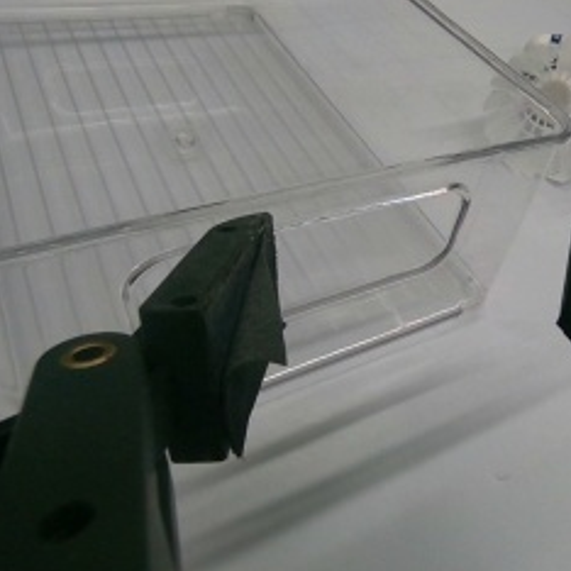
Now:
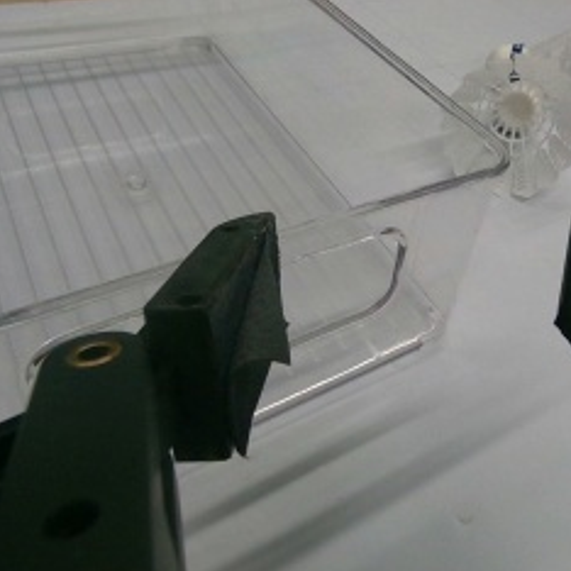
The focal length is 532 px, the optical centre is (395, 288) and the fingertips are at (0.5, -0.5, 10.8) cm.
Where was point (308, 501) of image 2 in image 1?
[351, 453]
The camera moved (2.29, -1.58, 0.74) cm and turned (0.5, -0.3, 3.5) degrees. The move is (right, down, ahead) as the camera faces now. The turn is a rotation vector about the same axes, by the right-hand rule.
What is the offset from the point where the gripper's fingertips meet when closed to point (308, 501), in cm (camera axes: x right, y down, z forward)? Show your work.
Match in image 1: (351, 453)
Lens distortion: small
With the camera's turn undone = (351, 453) rotated by (-0.5, 0.3, -3.5) degrees = (364, 460)
Parallax in x = 364 − 308 = 56 px
Pixels from centre = 364 − 395 = -31 px
Depth = (focal length × move right − pixels from centre × move ahead) / parallax = (532 × 2.29 − (-31) × 0.74) / 56 = (1218.28 − (-22.94)) / 56 = 1241.22 / 56 = 22.2 cm
Right of the camera = (x − centre x) × depth / focal length = (308 − 395) × 22.2 / 532 = -3.6 cm
Down from the camera = (y − centre y) × depth / focal length = (501 − 288) × 22.2 / 532 = 8.9 cm
Offset = (right, down, depth) − fingertips = (-3.6, 8.9, 22.2) − (0.5, -0.5, 10.8) = (-4.1, 9.4, 11.4) cm
Is that point where the fingertips would close? no
